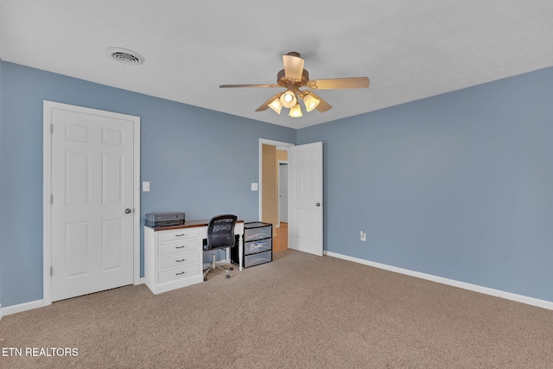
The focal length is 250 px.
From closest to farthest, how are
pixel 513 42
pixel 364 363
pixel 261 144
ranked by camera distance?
pixel 364 363 → pixel 513 42 → pixel 261 144

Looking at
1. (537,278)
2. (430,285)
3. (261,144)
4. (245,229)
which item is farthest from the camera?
(261,144)

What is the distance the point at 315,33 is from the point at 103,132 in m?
2.57

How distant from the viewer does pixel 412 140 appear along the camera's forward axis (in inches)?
140

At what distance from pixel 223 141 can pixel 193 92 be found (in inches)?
40.1

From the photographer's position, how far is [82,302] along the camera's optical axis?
2650 millimetres

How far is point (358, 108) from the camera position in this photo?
12.6ft

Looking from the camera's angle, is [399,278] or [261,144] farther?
[261,144]

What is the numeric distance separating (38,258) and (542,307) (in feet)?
16.9

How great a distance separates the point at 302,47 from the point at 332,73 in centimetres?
60

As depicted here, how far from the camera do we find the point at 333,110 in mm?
3895

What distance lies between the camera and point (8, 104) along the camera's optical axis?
96.0 inches

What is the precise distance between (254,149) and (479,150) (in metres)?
3.16

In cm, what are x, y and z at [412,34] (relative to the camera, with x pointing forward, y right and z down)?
(200, 108, -119)

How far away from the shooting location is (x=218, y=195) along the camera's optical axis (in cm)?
401

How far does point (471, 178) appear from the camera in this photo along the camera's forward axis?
303 centimetres

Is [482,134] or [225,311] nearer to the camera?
[225,311]

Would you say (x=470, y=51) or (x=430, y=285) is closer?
(x=470, y=51)

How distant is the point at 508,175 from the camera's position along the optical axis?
109 inches

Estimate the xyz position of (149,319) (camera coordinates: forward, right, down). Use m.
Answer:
(2.34, -1.17, 1.25)

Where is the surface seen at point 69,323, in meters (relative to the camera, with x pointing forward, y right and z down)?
(2.26, -1.85, 1.24)

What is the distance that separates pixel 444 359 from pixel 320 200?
287 centimetres

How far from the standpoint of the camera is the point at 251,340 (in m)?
2.02
